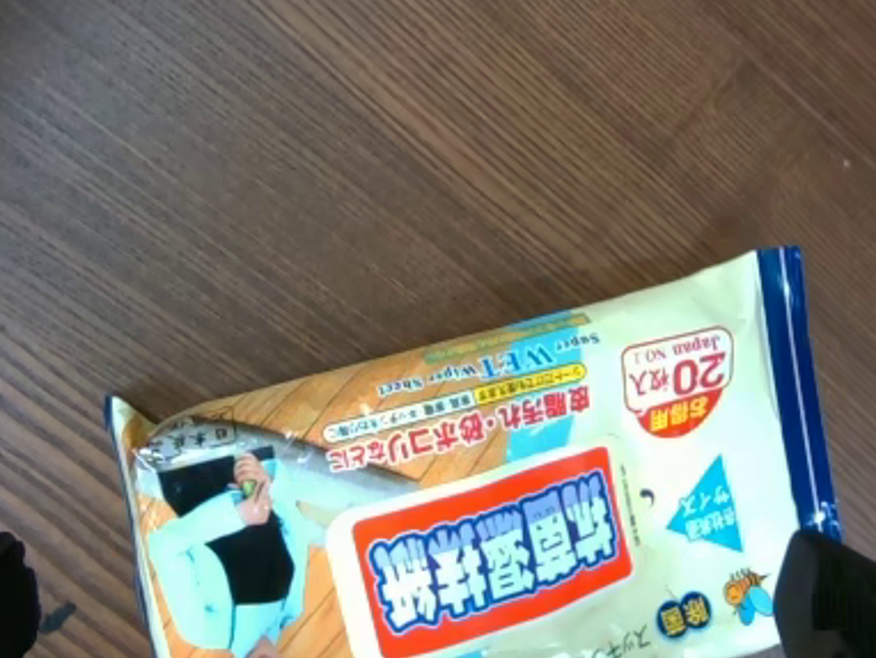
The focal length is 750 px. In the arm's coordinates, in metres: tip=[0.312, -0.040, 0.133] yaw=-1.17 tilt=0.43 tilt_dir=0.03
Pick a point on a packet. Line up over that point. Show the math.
Packet: at (464, 528)
Spot straight below the gripper: (336, 407)
Gap right in the picture ≈ 0.036 m
Gap up in the picture ≈ -0.035 m
Picture right, in the arm's axes = (cos(yaw), sin(yaw)) = (cos(-1.17), sin(-1.17)) = (0.390, -0.921)
Picture up, in the arm's axes = (-sin(yaw), cos(yaw)) = (0.921, 0.390)
Move = gap right × picture right + gap up × picture up = 0.036 × (0.390, -0.921) + (-0.035) × (0.921, 0.390) = (-0.018, -0.047) m
Target = tip + move = (0.312, -0.040) + (-0.018, -0.047) = (0.294, -0.087) m
Length of the move = √((-0.018)² + (-0.047)²) = 0.050 m
Lined up already (within 0.02 m)? 0.050 ≥ 0.02, so no
